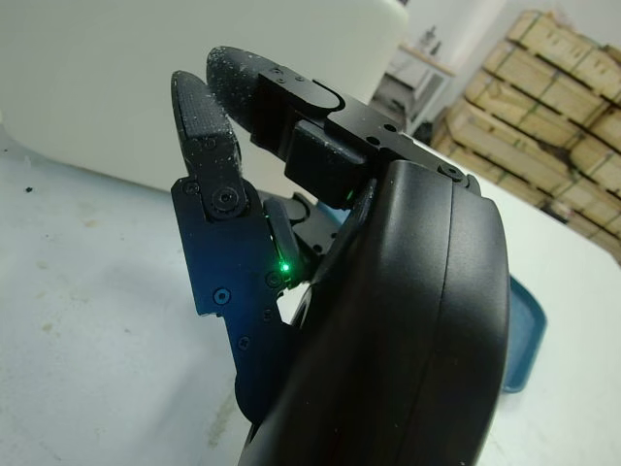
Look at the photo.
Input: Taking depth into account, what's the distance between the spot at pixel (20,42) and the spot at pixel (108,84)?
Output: 4.5 centimeters
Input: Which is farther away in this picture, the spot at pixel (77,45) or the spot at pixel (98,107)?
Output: the spot at pixel (98,107)
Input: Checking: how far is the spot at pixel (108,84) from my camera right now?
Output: 16.5 centimeters
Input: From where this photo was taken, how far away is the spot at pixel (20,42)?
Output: 14.7 centimeters
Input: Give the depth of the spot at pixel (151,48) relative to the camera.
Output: 15.5 centimeters
